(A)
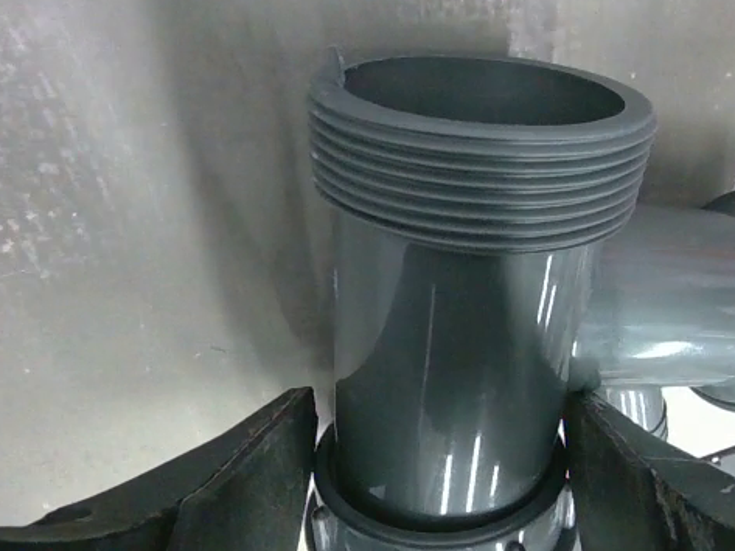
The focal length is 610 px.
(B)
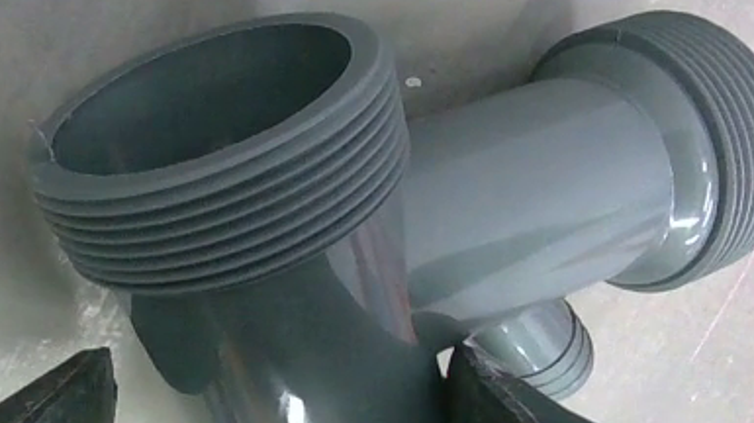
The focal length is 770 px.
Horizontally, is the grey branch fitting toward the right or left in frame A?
right

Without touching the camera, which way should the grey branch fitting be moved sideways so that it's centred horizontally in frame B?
right

